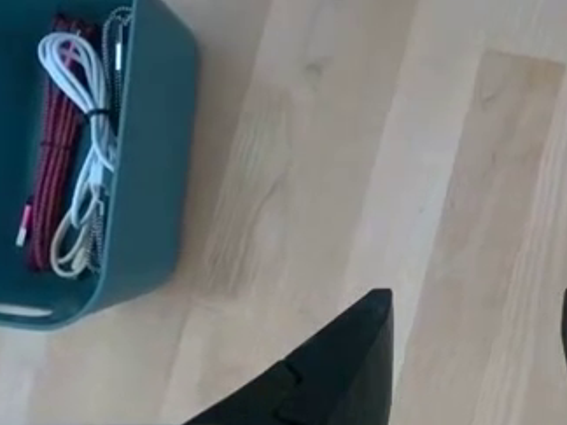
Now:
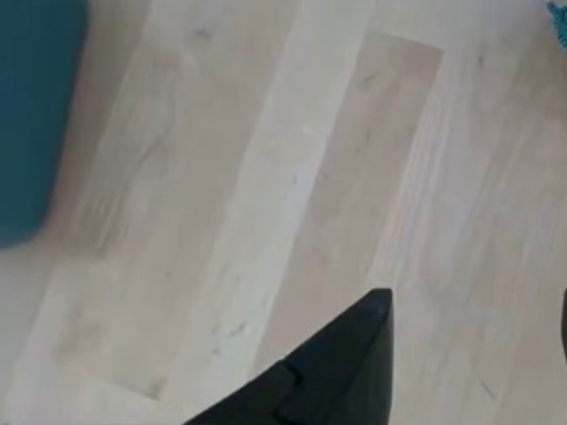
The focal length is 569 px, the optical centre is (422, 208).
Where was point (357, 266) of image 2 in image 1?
[494, 294]
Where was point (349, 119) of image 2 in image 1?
[472, 143]
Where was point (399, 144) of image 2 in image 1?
[527, 165]
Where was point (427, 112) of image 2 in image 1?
[554, 130]
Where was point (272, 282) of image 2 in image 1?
[406, 315]
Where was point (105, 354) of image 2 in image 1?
hidden
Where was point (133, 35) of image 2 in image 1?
[246, 75]
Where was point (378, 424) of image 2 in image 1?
on the gripper
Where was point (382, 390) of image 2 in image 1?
on the gripper
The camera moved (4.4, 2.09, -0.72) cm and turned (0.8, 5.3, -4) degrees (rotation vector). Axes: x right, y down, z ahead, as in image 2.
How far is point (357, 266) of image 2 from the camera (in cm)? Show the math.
In image 1: (494, 294)
Lens distortion: small
Without the rotation = (494, 294) rotated by (-0.8, -5.3, 4) degrees = (435, 304)
Disparity in x = 435 - 357 = 78 px
Pixels from centre = 435 - 422 = 13 px
Depth = (focal length * move right - pixels from centre * move ahead) / disparity = (569 * 4.4 - 13 * (-0.72)) / 78 = (2503.6 - (-9.36)) / 78 = 2512.96 / 78 = 32.2 cm
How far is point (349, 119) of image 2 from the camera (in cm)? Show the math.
In image 1: (472, 143)
Lens distortion: small
Without the rotation = (472, 143) rotated by (-0.8, -5.3, 4) degrees = (423, 153)
Disparity in x = 423 - 349 = 74 px
Pixels from centre = 423 - 422 = 1 px
Depth = (focal length * move right - pixels from centre * move ahead) / disparity = (569 * 4.4 - 1 * (-0.72)) / 74 = (2503.6 - (-0.72)) / 74 = 2504.32 / 74 = 33.8 cm
